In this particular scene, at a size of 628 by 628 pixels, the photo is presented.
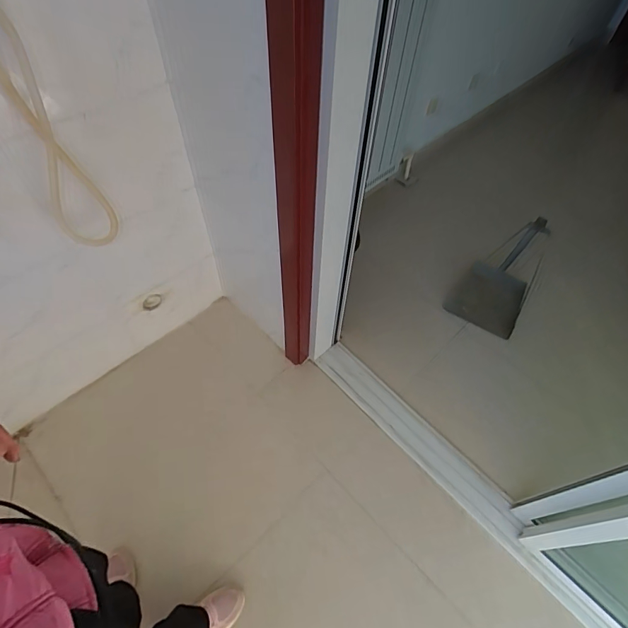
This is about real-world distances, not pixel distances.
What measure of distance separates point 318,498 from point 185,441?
0.494 m

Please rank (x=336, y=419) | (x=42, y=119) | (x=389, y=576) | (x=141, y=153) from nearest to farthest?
(x=42, y=119) < (x=141, y=153) < (x=389, y=576) < (x=336, y=419)

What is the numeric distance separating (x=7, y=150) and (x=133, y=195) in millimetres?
357

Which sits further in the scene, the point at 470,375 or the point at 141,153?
the point at 470,375

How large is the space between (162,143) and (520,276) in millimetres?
1396

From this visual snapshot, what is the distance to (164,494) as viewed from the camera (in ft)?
4.141

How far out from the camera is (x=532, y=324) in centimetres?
153.0

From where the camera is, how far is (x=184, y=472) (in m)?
1.312

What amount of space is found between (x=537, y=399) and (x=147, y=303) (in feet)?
4.709

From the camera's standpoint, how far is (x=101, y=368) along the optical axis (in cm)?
138.6

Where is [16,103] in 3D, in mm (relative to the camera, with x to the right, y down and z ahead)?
(-547, -387, 728)

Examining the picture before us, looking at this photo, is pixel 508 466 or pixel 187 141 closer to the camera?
pixel 187 141

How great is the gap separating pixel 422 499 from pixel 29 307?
126.1cm

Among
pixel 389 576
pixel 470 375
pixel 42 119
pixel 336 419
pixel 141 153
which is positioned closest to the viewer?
pixel 42 119

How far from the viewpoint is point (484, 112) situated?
232.2 centimetres

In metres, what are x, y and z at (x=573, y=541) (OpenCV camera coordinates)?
(0.623, 0.545, 0.949)

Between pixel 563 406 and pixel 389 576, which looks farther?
pixel 563 406

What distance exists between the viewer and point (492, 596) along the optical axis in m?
1.111

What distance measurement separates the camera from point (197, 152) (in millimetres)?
1082

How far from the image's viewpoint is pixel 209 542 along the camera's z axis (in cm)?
117.5

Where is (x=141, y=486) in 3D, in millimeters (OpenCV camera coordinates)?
(-557, 554, 1274)

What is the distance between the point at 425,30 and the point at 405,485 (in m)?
1.694

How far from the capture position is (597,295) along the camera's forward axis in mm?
2126
